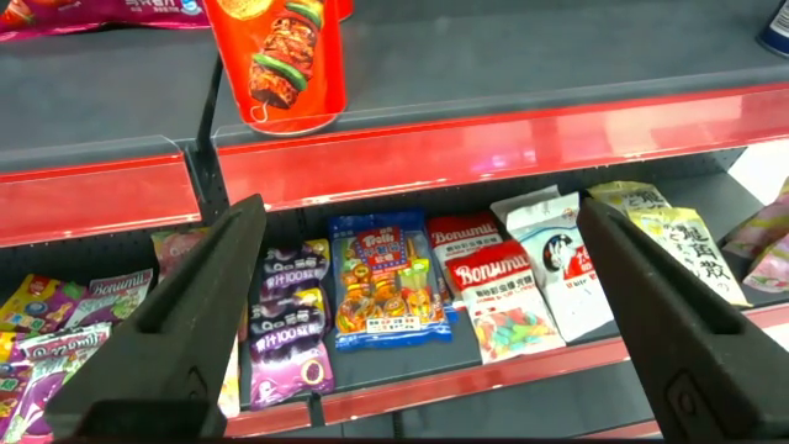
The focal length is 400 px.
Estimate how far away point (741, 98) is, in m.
0.26
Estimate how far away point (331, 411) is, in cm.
54.4
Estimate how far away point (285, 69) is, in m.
0.20
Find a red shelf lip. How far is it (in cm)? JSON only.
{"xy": [80, 201], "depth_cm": 22.1}
